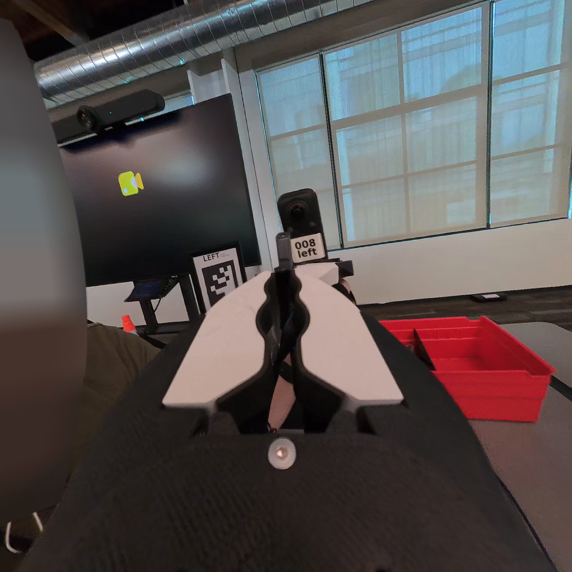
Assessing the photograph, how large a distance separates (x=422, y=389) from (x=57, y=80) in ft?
11.769

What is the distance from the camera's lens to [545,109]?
2.309 metres

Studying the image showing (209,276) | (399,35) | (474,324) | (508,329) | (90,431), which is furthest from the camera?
(399,35)

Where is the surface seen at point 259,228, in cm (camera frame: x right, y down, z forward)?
(-31.3, -67.4, 282.1)

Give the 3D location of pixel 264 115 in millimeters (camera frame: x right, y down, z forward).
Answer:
(-245, -1938, 2727)

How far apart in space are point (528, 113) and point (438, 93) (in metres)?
0.868

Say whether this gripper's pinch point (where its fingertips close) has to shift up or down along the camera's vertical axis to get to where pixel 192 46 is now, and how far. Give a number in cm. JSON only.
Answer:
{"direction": "up", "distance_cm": 200.6}

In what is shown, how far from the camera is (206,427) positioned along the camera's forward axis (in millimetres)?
61

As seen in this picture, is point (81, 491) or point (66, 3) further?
point (66, 3)

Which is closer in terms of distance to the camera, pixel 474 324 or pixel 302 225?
pixel 302 225

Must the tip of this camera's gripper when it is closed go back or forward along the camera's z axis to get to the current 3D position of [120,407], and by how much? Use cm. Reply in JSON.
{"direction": "back", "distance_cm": 8.3}

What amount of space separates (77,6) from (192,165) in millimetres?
2397

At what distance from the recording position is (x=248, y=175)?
8.612 feet

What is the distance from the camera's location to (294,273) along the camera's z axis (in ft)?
0.399

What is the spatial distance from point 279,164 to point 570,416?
2992 millimetres

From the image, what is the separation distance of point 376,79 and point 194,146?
223.5 centimetres

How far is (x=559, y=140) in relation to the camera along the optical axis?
2343mm

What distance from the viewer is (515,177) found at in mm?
2474

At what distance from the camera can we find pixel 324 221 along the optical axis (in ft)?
9.524

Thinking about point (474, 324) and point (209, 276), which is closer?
point (474, 324)

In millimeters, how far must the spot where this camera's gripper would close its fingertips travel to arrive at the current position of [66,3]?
3737

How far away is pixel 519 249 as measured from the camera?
2554 millimetres

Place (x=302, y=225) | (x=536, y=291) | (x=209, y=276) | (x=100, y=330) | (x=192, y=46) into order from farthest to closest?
1. (x=536, y=291)
2. (x=192, y=46)
3. (x=209, y=276)
4. (x=100, y=330)
5. (x=302, y=225)

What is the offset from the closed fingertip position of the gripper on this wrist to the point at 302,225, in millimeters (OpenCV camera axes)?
(20, -62, 128)

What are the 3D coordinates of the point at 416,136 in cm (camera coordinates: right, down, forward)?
(138.7, -158.0, 254.3)

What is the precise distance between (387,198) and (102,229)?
272.4 cm

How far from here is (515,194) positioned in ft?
8.217
